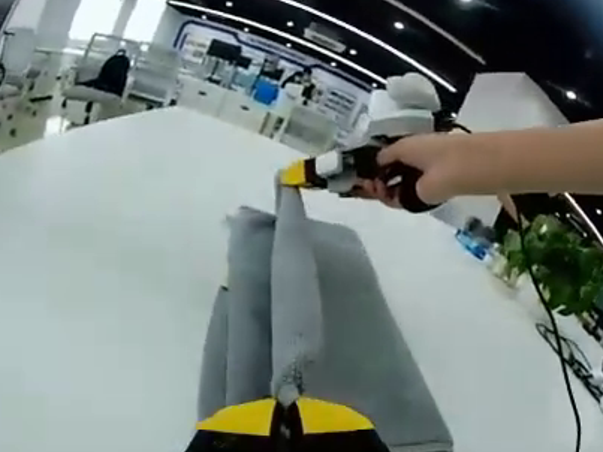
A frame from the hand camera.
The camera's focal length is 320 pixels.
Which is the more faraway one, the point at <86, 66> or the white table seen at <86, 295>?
the point at <86, 66>
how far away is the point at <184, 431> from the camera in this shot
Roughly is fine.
13 cm
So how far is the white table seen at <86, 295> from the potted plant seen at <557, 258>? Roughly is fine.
100 cm
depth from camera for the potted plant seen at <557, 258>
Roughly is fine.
68 cm
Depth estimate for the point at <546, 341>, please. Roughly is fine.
57 cm
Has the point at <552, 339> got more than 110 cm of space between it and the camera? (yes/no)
no
